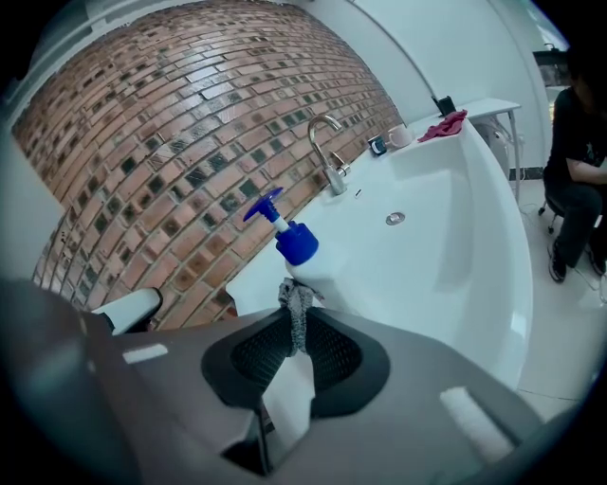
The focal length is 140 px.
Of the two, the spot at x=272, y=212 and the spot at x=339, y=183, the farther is the spot at x=339, y=183.
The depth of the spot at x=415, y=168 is 0.458m.
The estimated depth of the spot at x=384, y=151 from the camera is 0.592m.
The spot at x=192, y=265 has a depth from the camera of 0.343m.
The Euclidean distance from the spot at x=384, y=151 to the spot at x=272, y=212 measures 0.781m.
